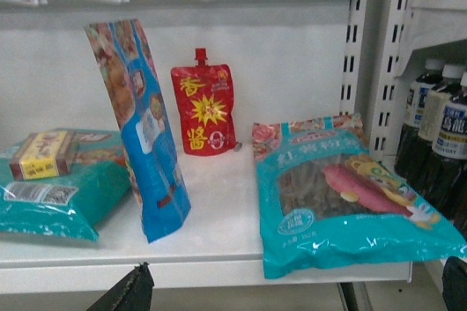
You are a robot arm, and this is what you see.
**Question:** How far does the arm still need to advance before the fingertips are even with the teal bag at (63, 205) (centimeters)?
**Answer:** 25.0 centimeters

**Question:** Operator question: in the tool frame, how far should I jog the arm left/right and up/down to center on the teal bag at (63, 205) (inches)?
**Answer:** Left by 8.6 inches, then down by 5.0 inches

